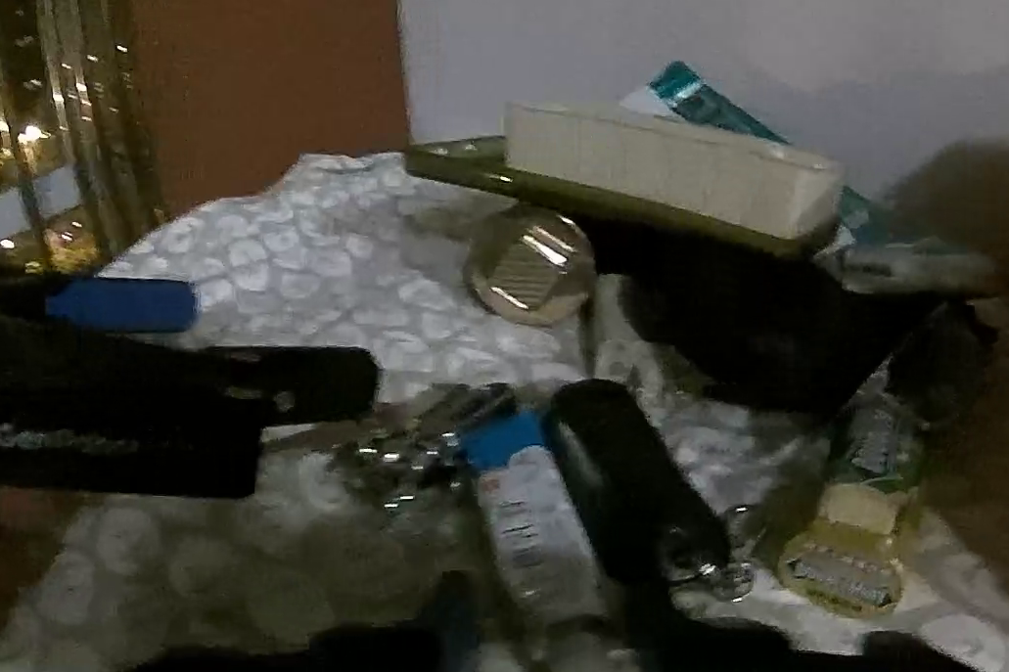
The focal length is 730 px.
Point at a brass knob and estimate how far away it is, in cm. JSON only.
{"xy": [530, 267], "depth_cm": 25.2}
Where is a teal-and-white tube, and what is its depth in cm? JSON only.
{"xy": [692, 100], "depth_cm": 32.0}
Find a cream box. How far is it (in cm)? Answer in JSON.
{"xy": [663, 163], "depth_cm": 22.1}
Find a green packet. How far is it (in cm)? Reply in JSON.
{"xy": [856, 511], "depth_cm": 15.8}
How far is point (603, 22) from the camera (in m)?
0.348
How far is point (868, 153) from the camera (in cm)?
31.3
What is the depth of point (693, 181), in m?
0.218
